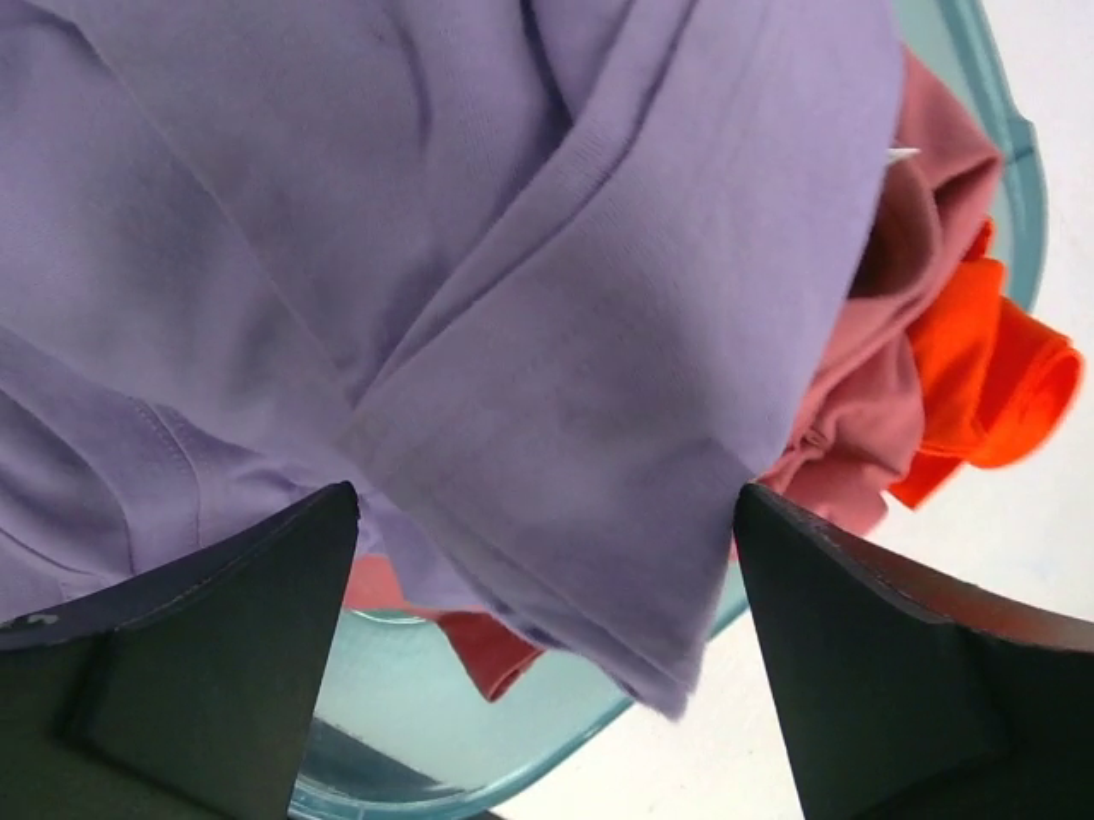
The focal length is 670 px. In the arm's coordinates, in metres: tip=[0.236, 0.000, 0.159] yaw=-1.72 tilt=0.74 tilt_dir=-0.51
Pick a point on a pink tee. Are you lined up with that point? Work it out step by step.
Pink tee: pixel (881, 393)
Spot straight below the gripper: (543, 497)
Error right in the picture: about 0.131 m
Error up in the picture: about 0.011 m
Picture right, in the arm's axes = (cos(yaw), sin(yaw)) = (cos(-1.72), sin(-1.72)) = (-0.149, -0.989)
Picture up, in the arm's axes = (-sin(yaw), cos(yaw)) = (0.989, -0.149)
Move = error right * picture right + error up * picture up = 0.131 * (-0.149, -0.989) + 0.011 * (0.989, -0.149) = (-0.009, -0.131) m
Target = tip + move = (0.236, 0.000) + (-0.009, -0.131) = (0.227, -0.131) m
Distance to move = sqrt((-0.009)^2 + (-0.131)^2) = 0.131 m
Lined up (within 0.02 m)? 0.131 >= 0.02, so no
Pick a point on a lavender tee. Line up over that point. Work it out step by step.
Lavender tee: pixel (515, 257)
Spot straight below the gripper: (543, 497)
Error right in the picture: about -0.010 m
Error up in the picture: about 0.051 m
Picture right, in the arm's axes = (cos(yaw), sin(yaw)) = (cos(-1.72), sin(-1.72)) = (-0.149, -0.989)
Picture up, in the arm's axes = (-sin(yaw), cos(yaw)) = (0.989, -0.149)
Move = error right * picture right + error up * picture up = -0.010 * (-0.149, -0.989) + 0.051 * (0.989, -0.149) = (0.052, 0.002) m
Target = tip + move = (0.236, 0.000) + (0.052, 0.002) = (0.288, 0.002) m
Distance to move = sqrt(0.052^2 + 0.002^2) = 0.052 m
Already lined up (within 0.02 m)? 0.052 >= 0.02, so no
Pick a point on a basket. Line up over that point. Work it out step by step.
Basket: pixel (412, 737)
Spot straight below the gripper: (543, 497)
Error right in the picture: about -0.019 m
Error up in the picture: about -0.167 m
Picture right, in the arm's axes = (cos(yaw), sin(yaw)) = (cos(-1.72), sin(-1.72)) = (-0.149, -0.989)
Picture up, in the arm's axes = (-sin(yaw), cos(yaw)) = (0.989, -0.149)
Move = error right * picture right + error up * picture up = -0.019 * (-0.149, -0.989) + (-0.167) * (0.989, -0.149) = (-0.162, 0.044) m
Target = tip + move = (0.236, 0.000) + (-0.162, 0.044) = (0.074, 0.044) m
Distance to move = sqrt((-0.162)^2 + 0.044^2) = 0.168 m
Already lined up (within 0.02 m)? 0.168 >= 0.02, so no
